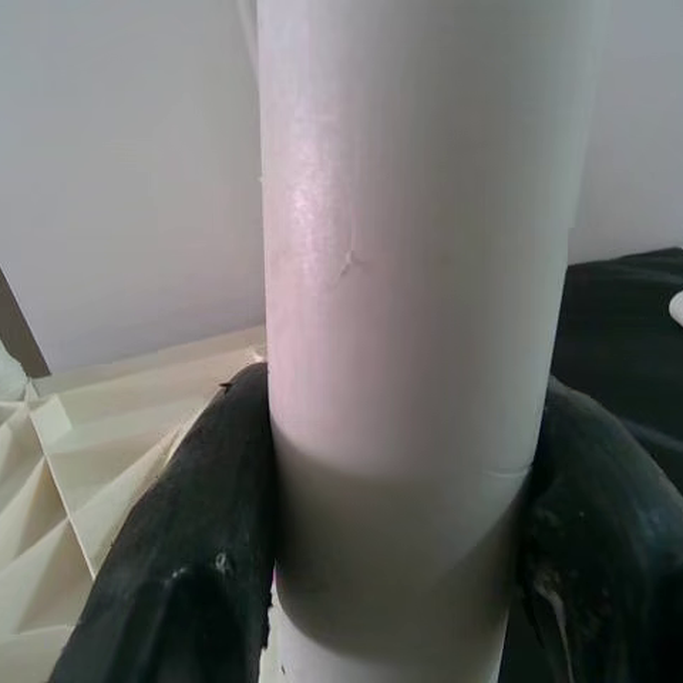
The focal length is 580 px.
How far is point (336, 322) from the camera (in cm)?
6.0
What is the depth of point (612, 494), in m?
0.059
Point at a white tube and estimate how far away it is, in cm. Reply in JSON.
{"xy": [423, 121], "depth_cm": 5.4}
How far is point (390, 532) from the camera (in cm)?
6.5
